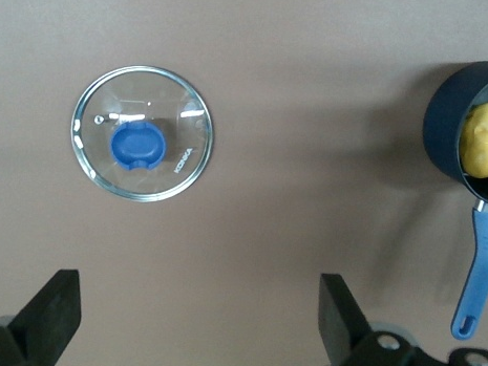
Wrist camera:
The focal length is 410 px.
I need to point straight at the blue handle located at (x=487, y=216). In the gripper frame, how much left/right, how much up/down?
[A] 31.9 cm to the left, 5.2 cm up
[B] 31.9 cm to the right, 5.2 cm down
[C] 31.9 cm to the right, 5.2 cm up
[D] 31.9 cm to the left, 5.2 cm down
B
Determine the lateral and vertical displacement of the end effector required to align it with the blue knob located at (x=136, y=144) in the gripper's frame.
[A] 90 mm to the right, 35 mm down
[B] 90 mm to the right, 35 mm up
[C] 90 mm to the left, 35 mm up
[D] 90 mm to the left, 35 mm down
C
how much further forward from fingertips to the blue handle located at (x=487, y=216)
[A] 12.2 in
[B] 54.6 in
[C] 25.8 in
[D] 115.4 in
A
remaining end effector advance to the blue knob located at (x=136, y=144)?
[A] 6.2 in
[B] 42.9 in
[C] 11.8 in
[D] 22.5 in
C
